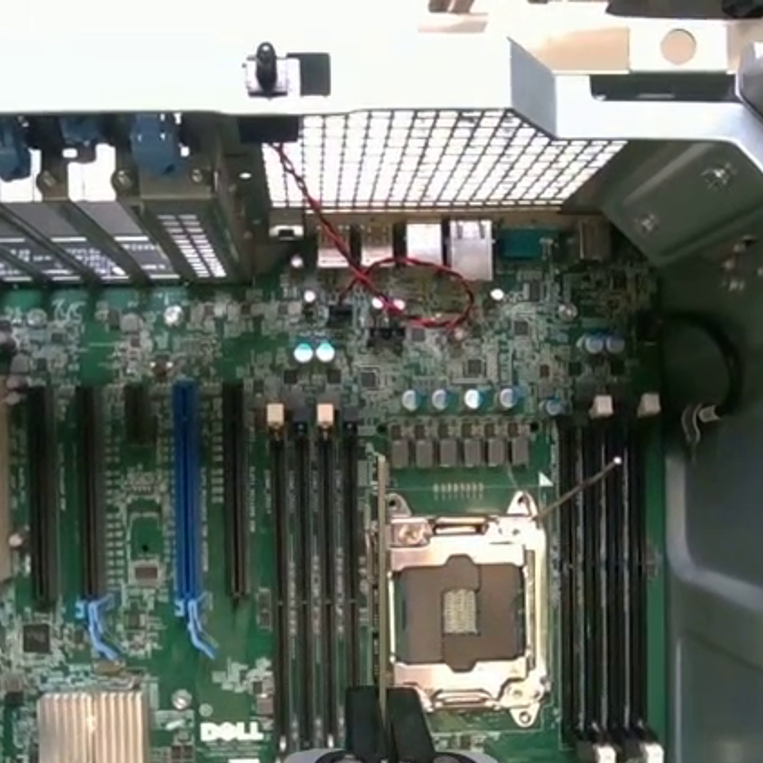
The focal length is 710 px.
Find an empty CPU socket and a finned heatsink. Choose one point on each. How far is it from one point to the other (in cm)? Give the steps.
Empty CPU socket: at (460, 615), depth ~ 31.0 cm
Finned heatsink: at (94, 740), depth ~ 30.1 cm
Gap across the image ~ 16.5 cm
Depth gap = 31.0 - 30.1 = 0.9 cm
Straight-line distance = sqrt(gap across the image**2 + depth gap**2) = sqrt(16.5**2 + 0.9**2) = 16.5 cm
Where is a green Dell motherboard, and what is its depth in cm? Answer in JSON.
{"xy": [149, 344], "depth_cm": 30.8}
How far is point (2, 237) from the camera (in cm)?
23.7
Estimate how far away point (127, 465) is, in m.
0.307
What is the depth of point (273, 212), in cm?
27.7
